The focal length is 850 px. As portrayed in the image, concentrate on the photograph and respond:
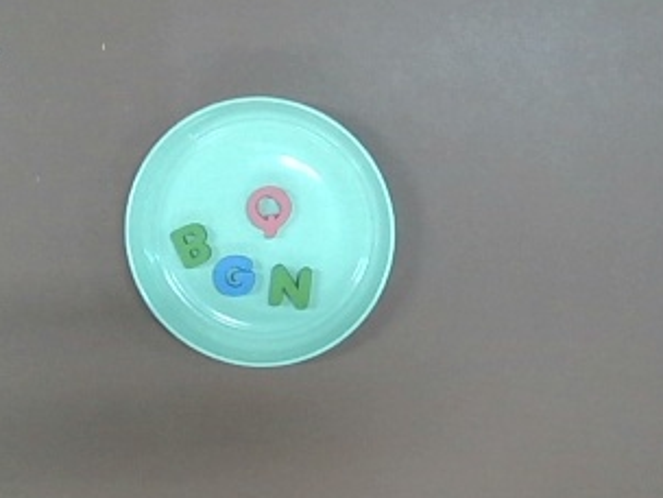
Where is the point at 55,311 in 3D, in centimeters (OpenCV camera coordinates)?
(-21.5, 4.9, 65.9)

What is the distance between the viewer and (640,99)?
626mm

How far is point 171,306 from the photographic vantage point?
0.638 metres

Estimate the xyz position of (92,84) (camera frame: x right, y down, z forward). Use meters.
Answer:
(-0.178, -0.122, 0.639)

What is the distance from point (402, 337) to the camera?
2.139ft

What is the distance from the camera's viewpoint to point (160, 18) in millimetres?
632

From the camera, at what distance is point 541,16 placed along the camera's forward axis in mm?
622

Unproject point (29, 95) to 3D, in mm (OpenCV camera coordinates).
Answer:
(-226, -114, 641)

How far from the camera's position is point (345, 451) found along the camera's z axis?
2.176ft

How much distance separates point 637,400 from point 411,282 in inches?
7.94

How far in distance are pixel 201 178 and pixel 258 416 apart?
7.49 inches

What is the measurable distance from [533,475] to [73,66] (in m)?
0.473

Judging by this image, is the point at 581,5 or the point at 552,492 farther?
the point at 552,492

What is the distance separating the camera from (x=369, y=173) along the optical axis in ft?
2.031

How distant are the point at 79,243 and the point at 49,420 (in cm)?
14.5

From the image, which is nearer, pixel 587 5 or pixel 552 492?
pixel 587 5

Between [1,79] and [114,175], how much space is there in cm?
10.9

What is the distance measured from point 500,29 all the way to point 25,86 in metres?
0.355

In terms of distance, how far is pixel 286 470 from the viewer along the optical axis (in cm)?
66.6

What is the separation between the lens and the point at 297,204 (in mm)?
640
